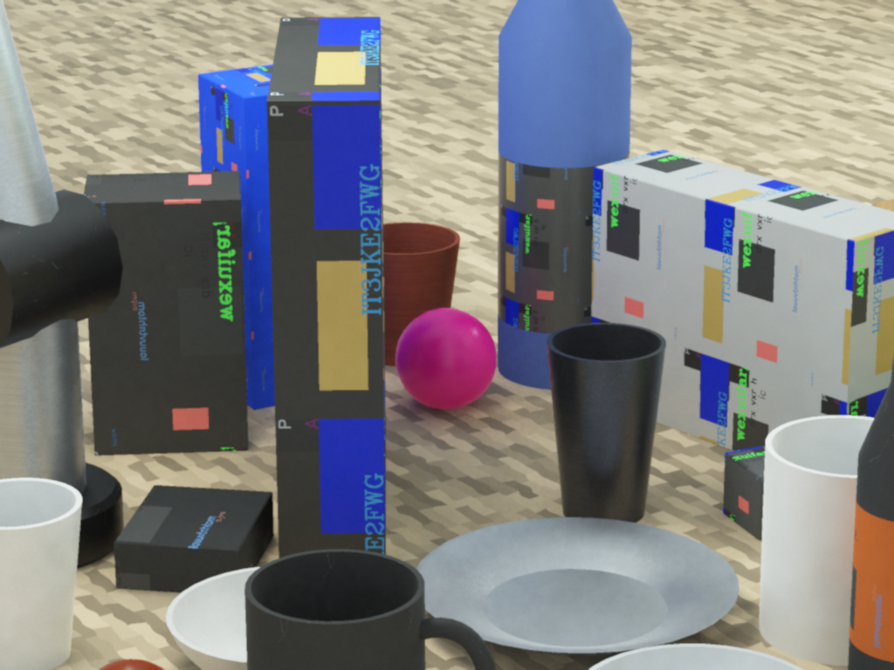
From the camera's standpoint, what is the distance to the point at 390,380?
186.7cm

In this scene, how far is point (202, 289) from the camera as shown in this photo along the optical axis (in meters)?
1.71

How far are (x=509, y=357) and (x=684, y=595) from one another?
0.38 metres

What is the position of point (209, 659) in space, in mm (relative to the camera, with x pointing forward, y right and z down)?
(1396, -120, 164)

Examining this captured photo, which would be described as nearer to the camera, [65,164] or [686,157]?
[686,157]

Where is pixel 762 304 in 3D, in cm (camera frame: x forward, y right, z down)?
(169.3, 19.4, -1.9)

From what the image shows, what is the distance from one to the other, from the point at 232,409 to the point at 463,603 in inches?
11.33

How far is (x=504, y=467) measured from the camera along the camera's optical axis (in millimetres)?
1719

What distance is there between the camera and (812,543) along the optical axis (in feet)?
4.71

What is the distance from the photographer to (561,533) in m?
1.58

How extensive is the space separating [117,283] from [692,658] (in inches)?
15.88

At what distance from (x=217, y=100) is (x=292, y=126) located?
314 mm

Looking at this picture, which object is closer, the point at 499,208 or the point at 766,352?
the point at 766,352

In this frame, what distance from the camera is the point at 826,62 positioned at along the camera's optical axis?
2719mm

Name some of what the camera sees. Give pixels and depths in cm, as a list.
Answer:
- box (327, 283): 150.7 cm
- cup (605, 416): 159.6 cm

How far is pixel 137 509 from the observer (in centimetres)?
158.5

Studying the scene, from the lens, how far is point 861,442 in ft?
4.93

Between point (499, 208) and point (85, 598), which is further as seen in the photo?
point (499, 208)
